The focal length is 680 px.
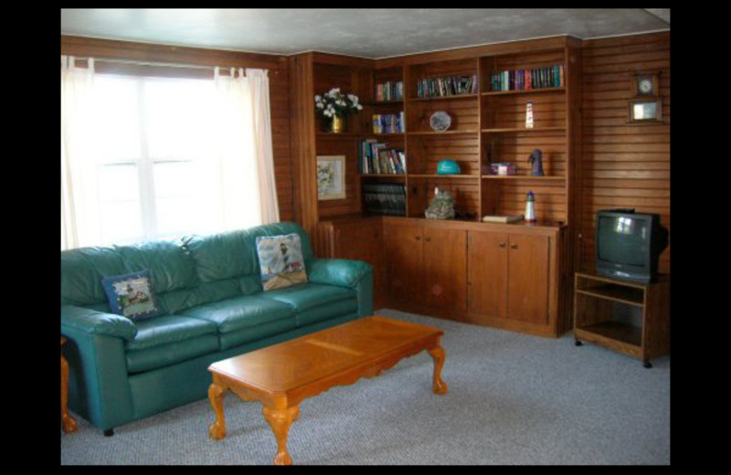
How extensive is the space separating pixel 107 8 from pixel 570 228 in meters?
3.61

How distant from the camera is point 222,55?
538cm

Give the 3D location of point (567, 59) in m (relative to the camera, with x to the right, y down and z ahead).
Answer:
(1.50, -1.32, 5.09)

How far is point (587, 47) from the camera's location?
207 inches

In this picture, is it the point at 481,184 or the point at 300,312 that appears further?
the point at 481,184

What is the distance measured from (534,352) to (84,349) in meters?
3.03

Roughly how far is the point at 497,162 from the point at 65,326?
143 inches

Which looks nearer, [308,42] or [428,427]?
[428,427]

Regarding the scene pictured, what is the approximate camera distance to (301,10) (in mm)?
3938

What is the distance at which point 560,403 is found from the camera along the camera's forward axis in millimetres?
3996

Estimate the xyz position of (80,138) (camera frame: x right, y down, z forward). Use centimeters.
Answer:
(-191, -66, 459)

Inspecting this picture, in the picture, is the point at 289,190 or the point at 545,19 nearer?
the point at 545,19

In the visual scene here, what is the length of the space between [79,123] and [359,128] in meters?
2.61

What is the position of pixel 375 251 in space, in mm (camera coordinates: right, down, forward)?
(86, 127, 6125)

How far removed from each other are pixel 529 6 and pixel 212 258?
273 cm

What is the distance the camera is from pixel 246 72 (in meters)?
5.51

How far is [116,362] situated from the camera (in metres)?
3.69

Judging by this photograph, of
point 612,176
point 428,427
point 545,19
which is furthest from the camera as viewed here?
point 612,176

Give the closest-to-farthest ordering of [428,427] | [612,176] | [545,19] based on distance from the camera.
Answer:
[428,427], [545,19], [612,176]

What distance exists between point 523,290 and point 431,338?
1.60 metres

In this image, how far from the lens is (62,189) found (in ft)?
14.7

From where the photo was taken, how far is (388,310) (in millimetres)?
6230

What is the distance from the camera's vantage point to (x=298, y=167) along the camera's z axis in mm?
5953
